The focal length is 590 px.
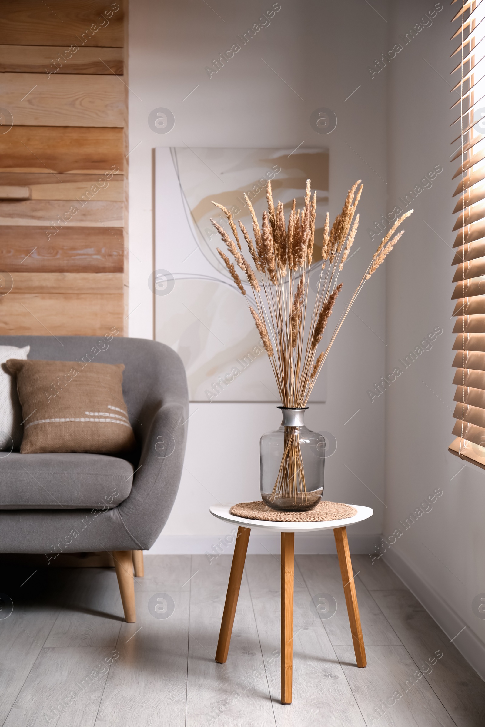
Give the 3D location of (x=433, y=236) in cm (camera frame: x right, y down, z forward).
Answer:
(68, -45, 210)

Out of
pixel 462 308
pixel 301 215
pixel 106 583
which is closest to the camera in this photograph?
pixel 301 215

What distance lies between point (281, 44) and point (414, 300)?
1.34 m

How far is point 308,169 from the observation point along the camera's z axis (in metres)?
2.68

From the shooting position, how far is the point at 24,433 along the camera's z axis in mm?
2113

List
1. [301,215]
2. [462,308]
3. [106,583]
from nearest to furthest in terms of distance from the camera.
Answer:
[301,215] → [462,308] → [106,583]

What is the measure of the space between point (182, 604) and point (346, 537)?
0.78 metres

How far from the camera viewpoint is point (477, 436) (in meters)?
1.67

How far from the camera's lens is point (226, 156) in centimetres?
266

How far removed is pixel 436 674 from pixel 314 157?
2.09 metres

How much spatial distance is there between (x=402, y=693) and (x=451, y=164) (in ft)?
5.19

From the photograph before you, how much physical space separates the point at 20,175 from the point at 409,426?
6.45ft

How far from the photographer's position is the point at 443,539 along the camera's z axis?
1955 mm

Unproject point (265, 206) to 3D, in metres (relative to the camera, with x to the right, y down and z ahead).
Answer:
(0.10, -0.70, 2.63)

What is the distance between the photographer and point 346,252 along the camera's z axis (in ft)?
4.67

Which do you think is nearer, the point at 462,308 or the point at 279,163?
the point at 462,308

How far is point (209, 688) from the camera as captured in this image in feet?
4.96

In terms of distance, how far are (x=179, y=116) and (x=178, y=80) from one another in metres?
0.16

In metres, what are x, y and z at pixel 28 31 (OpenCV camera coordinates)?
(-0.93, -1.45, 2.57)

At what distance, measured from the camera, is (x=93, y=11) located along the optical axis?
258cm

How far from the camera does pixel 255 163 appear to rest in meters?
2.67

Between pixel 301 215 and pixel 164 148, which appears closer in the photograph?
pixel 301 215
